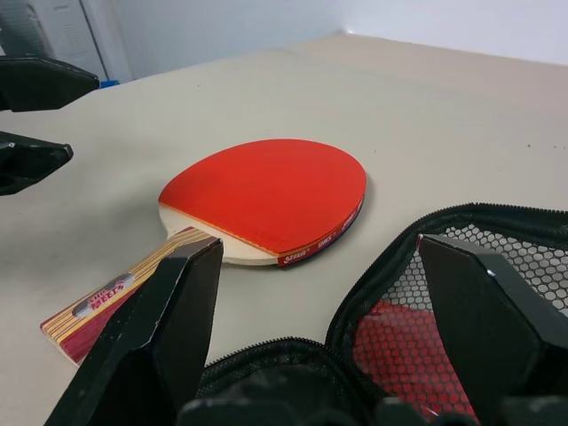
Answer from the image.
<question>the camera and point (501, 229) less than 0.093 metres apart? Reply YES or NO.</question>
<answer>NO</answer>
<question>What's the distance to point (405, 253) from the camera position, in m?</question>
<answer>0.179 metres</answer>
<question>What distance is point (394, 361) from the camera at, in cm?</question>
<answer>14.6 centimetres</answer>
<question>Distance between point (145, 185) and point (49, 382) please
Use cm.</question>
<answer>16.9 centimetres</answer>
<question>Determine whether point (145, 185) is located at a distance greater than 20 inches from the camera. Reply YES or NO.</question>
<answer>NO</answer>
